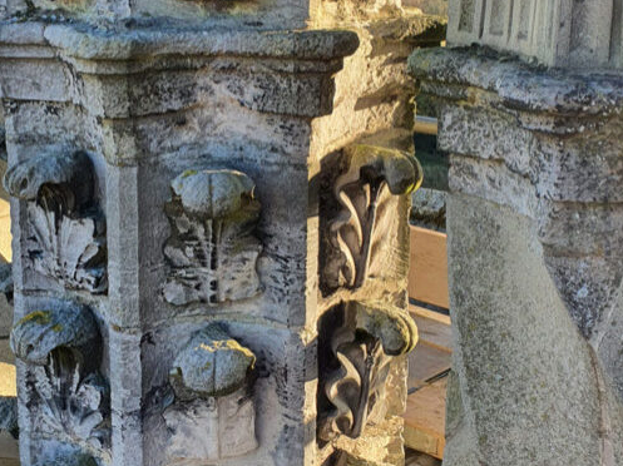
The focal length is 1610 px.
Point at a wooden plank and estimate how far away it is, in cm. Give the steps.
Pixel: (429, 267)
Endpoints: (423, 227), (431, 305)
Apparent span = sqrt((431 - 423)^2 + (305 - 227)^2) = 78 px
Physical span ≈ 21.2 cm
Distance from the camera = focal length * physical span / apparent span = 1610 * 21.2 / 78 = 437.6 cm
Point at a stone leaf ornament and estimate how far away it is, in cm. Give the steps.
Pixel: (364, 209)
Endpoints: (332, 288), (389, 148)
Apparent span = sqrt((389 - 332)^2 + (288 - 148)^2) = 151 px
Physical span ≈ 23.6 cm
Distance from the camera = focal length * physical span / apparent span = 1610 * 23.6 / 151 = 251.6 cm
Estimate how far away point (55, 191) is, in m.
2.439
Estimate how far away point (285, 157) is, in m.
2.419
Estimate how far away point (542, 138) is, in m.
2.057
